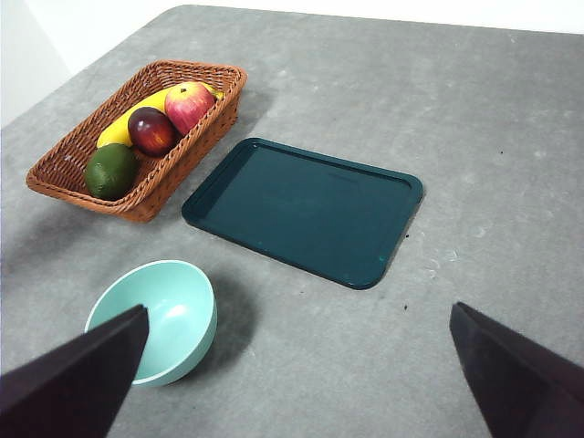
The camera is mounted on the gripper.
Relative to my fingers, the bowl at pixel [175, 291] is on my left.
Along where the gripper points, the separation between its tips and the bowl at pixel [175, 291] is 10 inches.
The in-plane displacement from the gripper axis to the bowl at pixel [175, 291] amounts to 5 inches to the left and 6 inches down.
